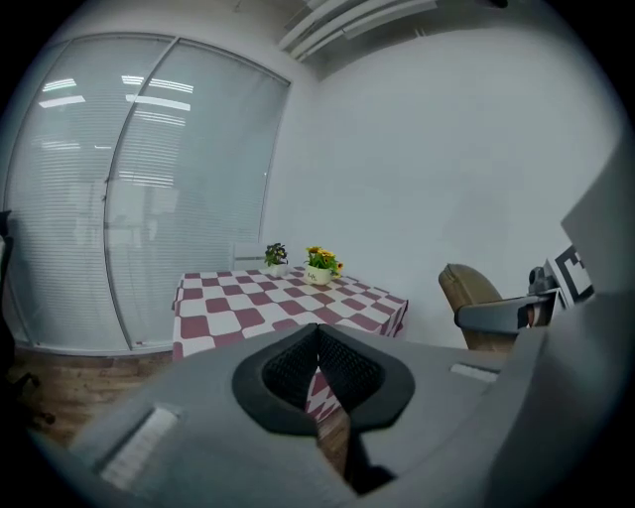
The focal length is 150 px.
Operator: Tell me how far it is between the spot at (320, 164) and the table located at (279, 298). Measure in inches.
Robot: 35.7
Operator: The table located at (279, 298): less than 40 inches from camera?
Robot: yep
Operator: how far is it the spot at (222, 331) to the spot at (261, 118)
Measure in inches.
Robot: 55.2
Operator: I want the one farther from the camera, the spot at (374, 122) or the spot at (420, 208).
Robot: spot at (374, 122)
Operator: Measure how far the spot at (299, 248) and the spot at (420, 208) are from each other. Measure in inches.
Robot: 31.5
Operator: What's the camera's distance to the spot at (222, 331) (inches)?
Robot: 11.0
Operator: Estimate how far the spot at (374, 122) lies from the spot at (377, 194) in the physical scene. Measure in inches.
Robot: 19.3
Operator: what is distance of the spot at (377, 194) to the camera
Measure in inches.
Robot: 29.1
